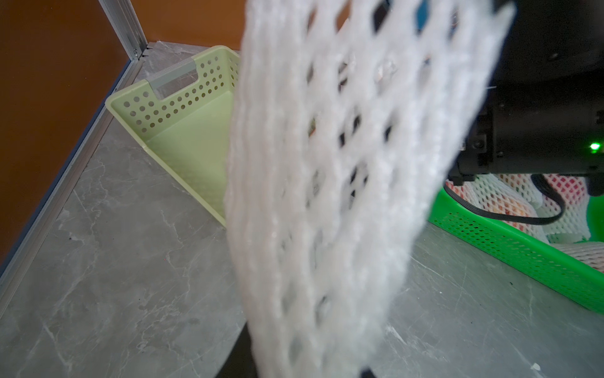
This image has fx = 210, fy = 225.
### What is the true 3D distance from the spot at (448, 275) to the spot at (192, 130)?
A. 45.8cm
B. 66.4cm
A

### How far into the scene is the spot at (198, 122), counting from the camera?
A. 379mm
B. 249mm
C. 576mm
A

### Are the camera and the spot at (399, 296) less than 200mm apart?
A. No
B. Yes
A

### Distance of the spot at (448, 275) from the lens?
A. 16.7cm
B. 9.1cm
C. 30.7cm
C

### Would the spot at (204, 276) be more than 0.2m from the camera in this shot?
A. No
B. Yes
B

